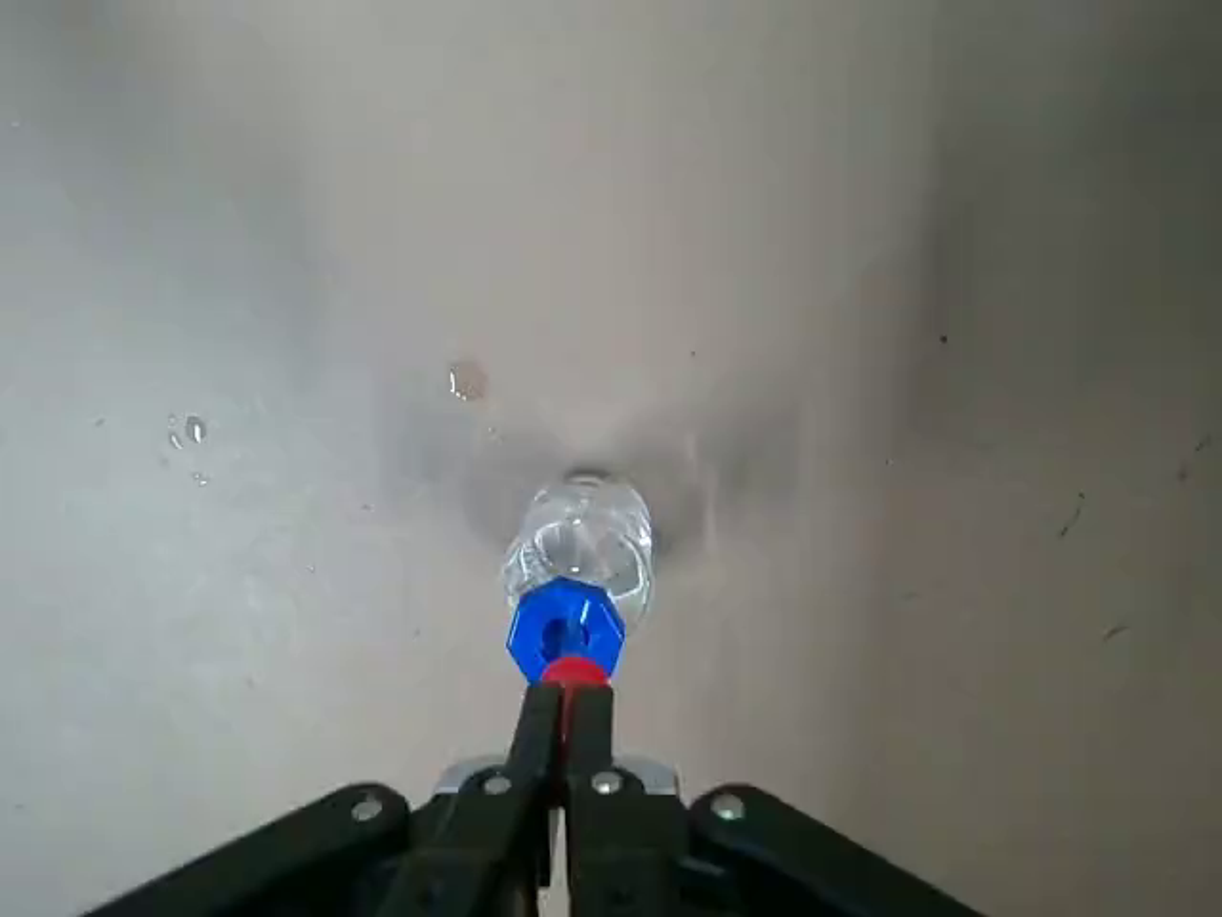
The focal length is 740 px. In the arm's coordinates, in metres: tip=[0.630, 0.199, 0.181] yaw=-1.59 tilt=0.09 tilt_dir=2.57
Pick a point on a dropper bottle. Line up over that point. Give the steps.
Dropper bottle: at (583, 543)
Where the gripper would land: (597, 595)
Gap right in the picture ≈ -0.008 m
Gap up in the picture ≈ 0.005 m
Picture right, in the arm's axes = (cos(yaw), sin(yaw)) = (cos(-1.59), sin(-1.59)) = (-0.019, -1.000)
Picture up, in the arm's axes = (-sin(yaw), cos(yaw)) = (1.000, -0.019)
Move = gap right × picture right + gap up × picture up = -0.008 × (-0.019, -1.000) + 0.005 × (1.000, -0.019) = (0.005, 0.008) m
Target = tip + move = (0.630, 0.199) + (0.005, 0.008) = (0.635, 0.207) m
Length of the move = √(0.005² + 0.008²) = 0.009 m
Lined up before moving (within 0.02 m)? 0.009 < 0.02, so yes
